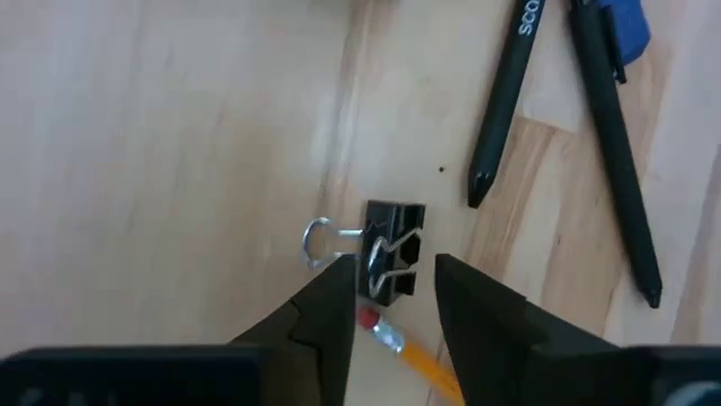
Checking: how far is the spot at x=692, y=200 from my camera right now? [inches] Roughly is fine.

Looks like 7 inches.

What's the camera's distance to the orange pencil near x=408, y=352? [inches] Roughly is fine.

About 5 inches.

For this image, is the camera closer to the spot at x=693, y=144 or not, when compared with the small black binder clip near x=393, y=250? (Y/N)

N.

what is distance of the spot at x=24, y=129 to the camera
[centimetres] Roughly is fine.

I'd say 10 centimetres.

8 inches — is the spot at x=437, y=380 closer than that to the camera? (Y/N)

Y.

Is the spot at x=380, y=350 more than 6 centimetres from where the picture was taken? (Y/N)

Y.

